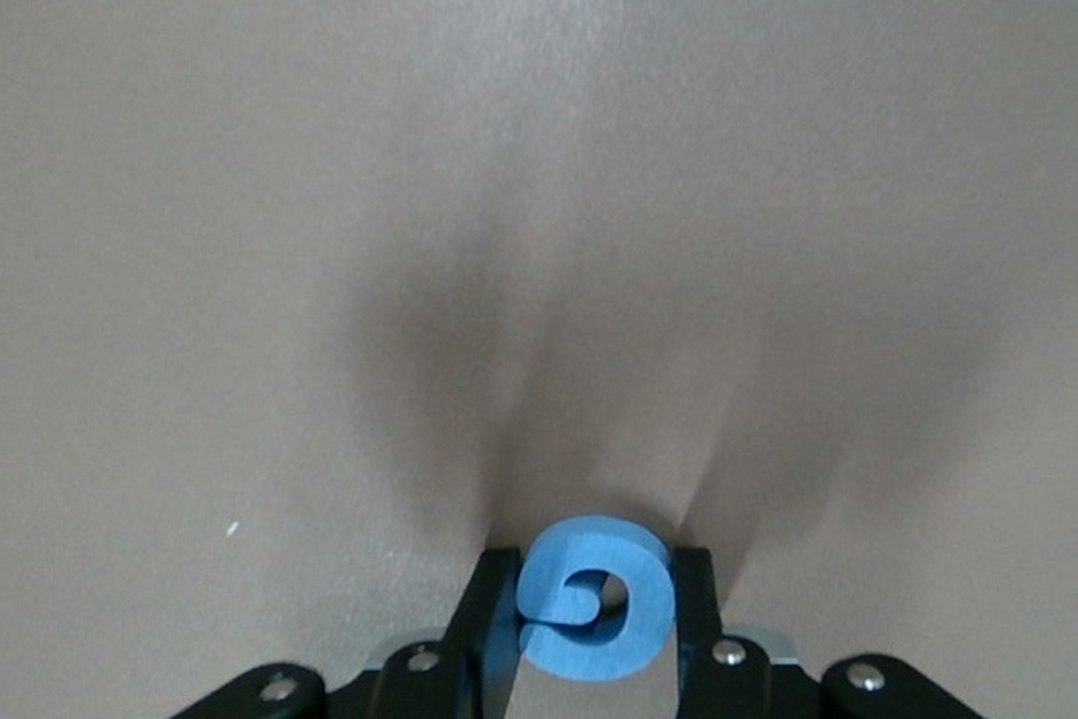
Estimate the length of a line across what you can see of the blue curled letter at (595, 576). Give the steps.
True size ≈ 3.0 cm
Edge pixels: (595, 516), (595, 679)
Size in the image = 679 − 516 = 163 px
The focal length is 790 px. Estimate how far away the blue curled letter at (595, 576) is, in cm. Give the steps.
Distance = focal length × true size / size in the image = 790 × 3.0 / 163 = 14.5 cm
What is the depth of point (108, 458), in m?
0.151
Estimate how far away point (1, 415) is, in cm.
14.9
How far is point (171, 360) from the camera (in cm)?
14.8
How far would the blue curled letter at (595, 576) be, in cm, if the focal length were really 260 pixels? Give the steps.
Distance = focal length × true size / size in the image = 260 × 3.0 / 163 = 4.8 cm
